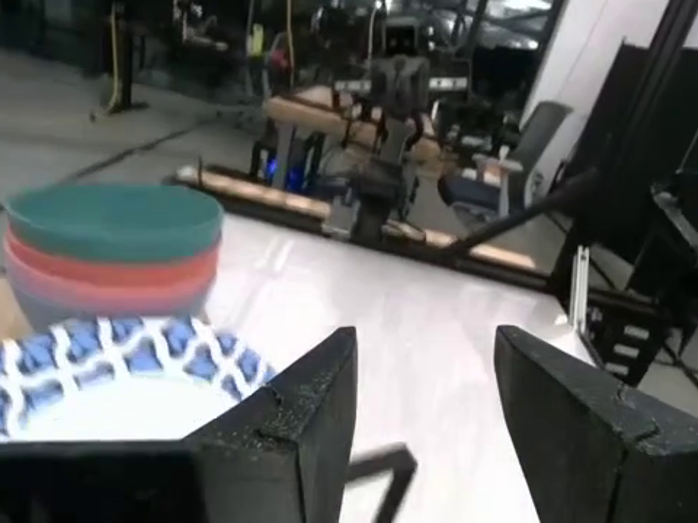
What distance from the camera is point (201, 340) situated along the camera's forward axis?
0.314 m

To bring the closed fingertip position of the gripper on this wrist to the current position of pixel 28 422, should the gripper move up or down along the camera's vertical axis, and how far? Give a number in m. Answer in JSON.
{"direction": "down", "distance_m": 0.073}

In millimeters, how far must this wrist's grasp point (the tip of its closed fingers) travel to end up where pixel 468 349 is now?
470

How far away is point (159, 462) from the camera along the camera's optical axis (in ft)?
0.115

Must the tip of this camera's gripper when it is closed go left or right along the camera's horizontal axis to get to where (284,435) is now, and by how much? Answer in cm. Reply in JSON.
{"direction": "left", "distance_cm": 2.7}

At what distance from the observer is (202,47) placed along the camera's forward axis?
221.2cm

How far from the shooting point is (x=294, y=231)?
74.6 cm

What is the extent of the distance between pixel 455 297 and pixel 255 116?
2017 millimetres

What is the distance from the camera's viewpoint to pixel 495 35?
2.386m

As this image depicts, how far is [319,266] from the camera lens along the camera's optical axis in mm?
667

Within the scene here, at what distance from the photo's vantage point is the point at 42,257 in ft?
1.030

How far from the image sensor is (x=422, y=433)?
0.422m

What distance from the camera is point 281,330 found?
52.6 centimetres

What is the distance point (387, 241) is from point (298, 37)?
186.7 cm

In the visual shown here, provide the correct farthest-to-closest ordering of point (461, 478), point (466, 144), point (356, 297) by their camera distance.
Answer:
point (466, 144) → point (356, 297) → point (461, 478)

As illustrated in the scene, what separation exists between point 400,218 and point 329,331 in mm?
296

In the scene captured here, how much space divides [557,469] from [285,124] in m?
1.482

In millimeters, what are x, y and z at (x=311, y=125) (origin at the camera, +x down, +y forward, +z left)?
(-407, 1427, 109)

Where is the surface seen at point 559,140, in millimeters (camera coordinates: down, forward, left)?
(-393, 1477, -680)

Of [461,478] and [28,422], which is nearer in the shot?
[28,422]

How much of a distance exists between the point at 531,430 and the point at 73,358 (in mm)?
309

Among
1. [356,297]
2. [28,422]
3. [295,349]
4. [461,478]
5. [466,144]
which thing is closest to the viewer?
[28,422]

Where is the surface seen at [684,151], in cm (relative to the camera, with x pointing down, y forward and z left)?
(-36.2, 146.1, -110.1)

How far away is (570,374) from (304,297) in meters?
0.525

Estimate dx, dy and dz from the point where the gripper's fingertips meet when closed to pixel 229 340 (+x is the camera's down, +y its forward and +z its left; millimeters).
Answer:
(32, 208, 97)

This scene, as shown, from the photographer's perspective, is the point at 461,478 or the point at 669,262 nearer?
the point at 461,478

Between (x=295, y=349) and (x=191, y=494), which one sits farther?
(x=295, y=349)
